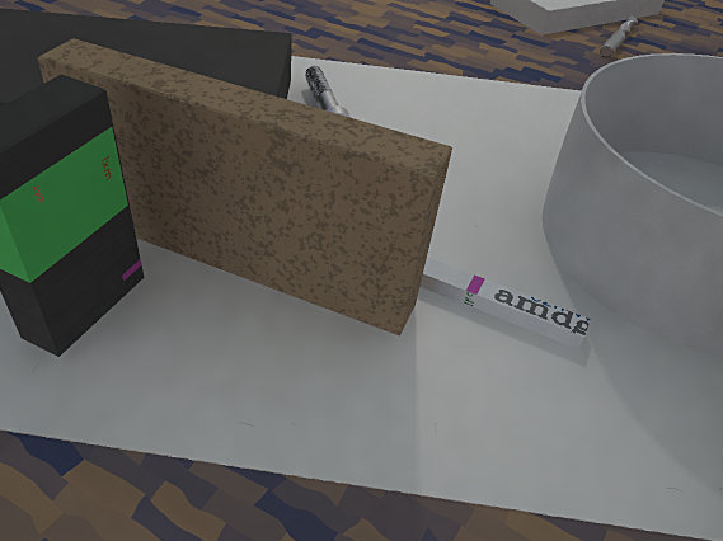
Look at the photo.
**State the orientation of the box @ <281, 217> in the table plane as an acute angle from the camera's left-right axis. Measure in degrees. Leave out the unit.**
22

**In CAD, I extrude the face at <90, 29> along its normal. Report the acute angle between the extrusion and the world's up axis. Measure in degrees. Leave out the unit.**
0

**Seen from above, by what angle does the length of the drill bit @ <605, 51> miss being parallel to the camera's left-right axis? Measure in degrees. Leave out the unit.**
58

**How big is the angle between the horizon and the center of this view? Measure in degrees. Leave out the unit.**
42

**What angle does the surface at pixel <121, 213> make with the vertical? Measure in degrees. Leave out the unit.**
0

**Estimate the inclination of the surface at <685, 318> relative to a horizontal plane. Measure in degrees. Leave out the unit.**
86

